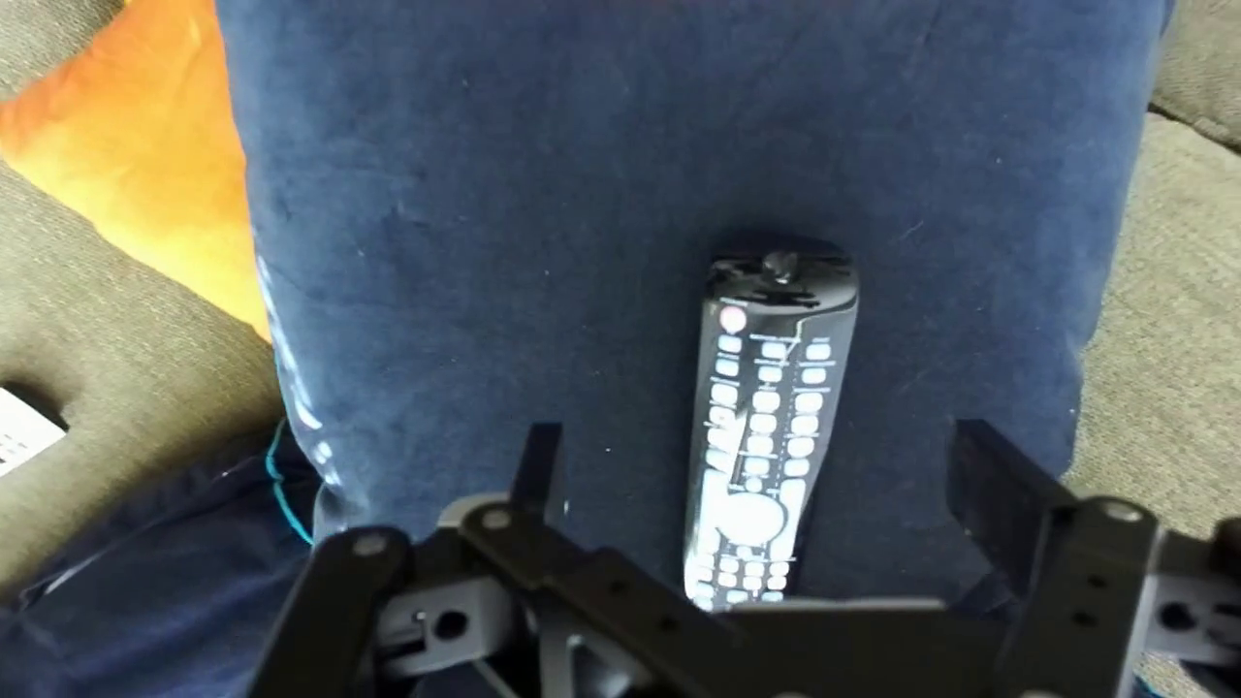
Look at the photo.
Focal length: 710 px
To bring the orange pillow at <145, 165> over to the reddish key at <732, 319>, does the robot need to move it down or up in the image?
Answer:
Down.
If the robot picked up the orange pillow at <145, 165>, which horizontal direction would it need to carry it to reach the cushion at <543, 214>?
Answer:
Right.
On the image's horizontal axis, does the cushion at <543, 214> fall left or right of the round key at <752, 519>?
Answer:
Left.
